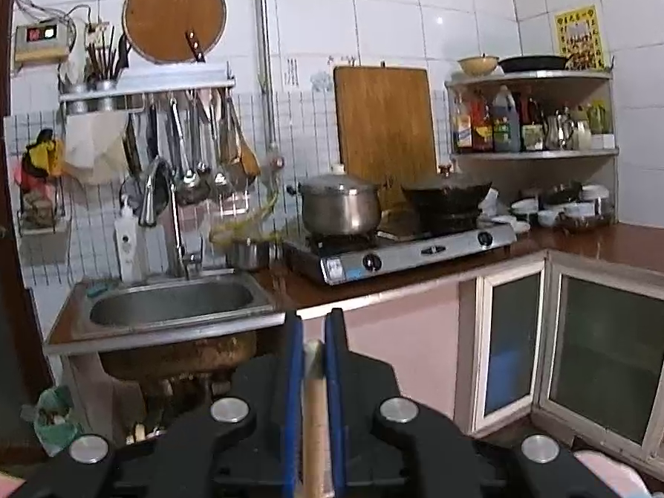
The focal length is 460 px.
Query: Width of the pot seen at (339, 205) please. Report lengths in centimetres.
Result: around 24.2 centimetres
